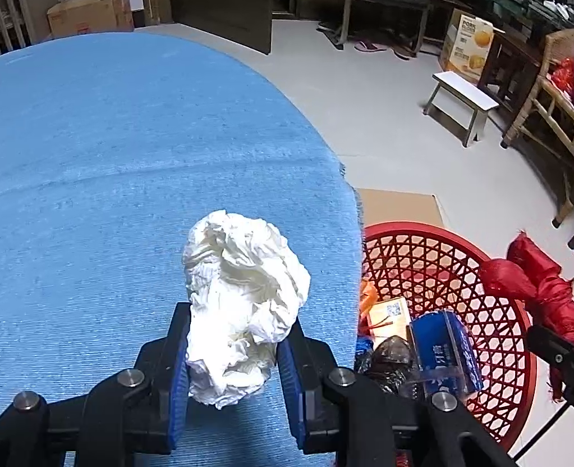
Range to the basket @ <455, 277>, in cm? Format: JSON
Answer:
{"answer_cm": 33.0}
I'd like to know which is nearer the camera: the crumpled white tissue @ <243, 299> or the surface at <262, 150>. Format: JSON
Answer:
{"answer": "crumpled white tissue @ <243, 299>"}
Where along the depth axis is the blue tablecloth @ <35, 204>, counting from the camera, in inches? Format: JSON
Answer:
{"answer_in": 8.9}
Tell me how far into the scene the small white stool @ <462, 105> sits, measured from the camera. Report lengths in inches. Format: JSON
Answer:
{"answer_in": 52.9}
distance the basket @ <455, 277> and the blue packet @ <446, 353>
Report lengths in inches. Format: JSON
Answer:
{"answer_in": 3.2}
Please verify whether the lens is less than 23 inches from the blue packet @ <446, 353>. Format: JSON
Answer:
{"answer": true}
